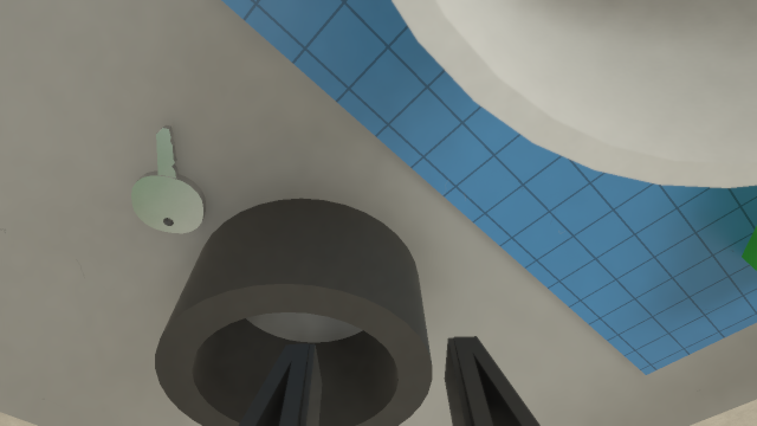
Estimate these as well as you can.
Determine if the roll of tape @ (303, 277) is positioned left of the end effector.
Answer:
Yep
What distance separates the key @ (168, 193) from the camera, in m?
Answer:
Roughly 0.166 m
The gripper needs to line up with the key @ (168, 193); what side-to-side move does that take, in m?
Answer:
Left: 0.078 m
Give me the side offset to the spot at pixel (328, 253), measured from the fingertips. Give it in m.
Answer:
Left: 0.016 m
